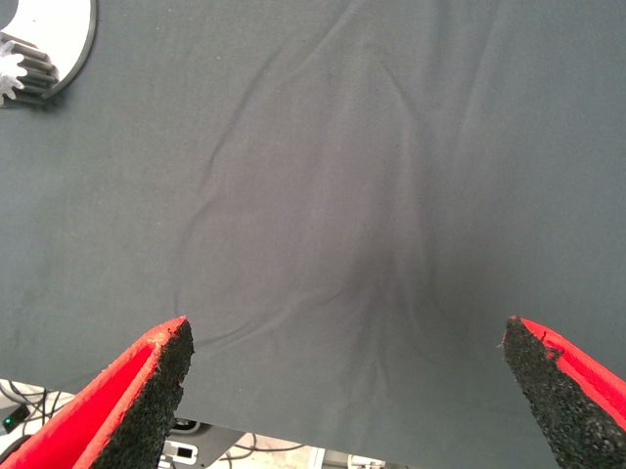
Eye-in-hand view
what is distance of the spot at pixel (179, 104) to the camera
Give it in cm. Tell me briefly. Answer: Roughly 25.3 cm from the viewpoint.
What is the Euclidean distance between the spot at pixel (290, 275) and the spot at pixel (425, 360)? Give it in cm. Tell me briefly. Answer: Approximately 12.6 cm.
I need to know if the spot at pixel (439, 451) is closer than 60 cm to the camera. Yes or no? Answer: Yes.
Checking: how far is the spot at pixel (34, 250) from my camera right now? Give it in cm. Tell me briefly. Answer: Roughly 27.4 cm from the viewpoint.
What depth would a depth sensor at the camera report for the spot at pixel (290, 275)? Give it in cm. Tell me briefly. Answer: 28.0 cm, roughly.
Depth estimate for the spot at pixel (368, 165), please. Give it in cm. Tell me briefly. Answer: It's 26.4 cm away.
